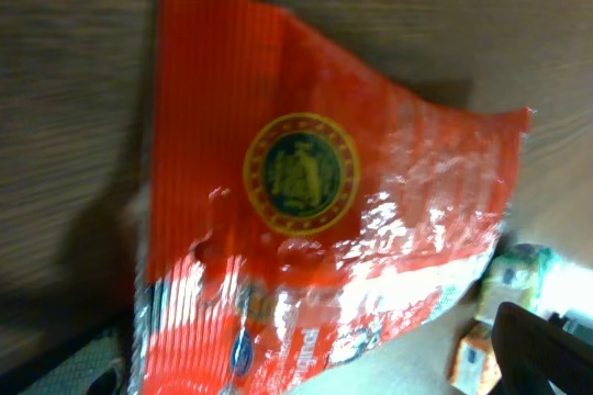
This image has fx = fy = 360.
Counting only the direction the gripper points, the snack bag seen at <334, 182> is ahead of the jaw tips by 11 mm.
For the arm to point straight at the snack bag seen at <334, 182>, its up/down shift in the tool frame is 36 mm up.
